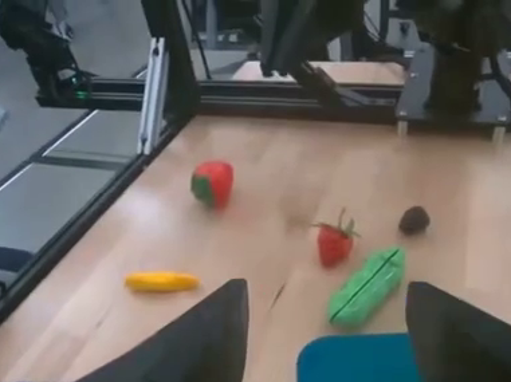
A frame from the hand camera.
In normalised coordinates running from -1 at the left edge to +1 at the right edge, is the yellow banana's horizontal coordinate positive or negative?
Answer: negative
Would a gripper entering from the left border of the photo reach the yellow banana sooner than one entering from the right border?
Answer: yes
